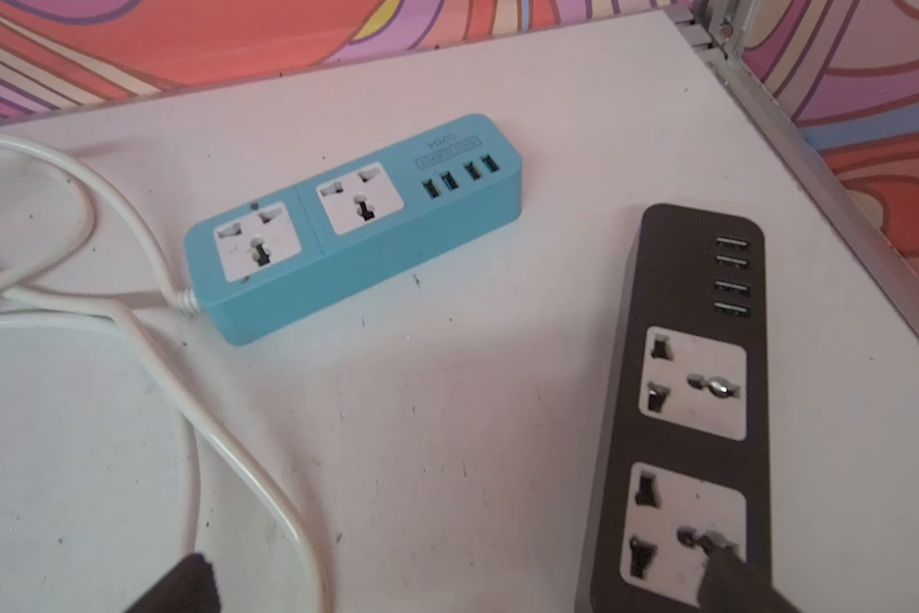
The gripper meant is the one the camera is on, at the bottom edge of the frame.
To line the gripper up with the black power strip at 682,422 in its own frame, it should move 8.1 centimetres right and 3.4 centimetres down.
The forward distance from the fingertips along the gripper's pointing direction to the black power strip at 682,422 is 8.3 centimetres.
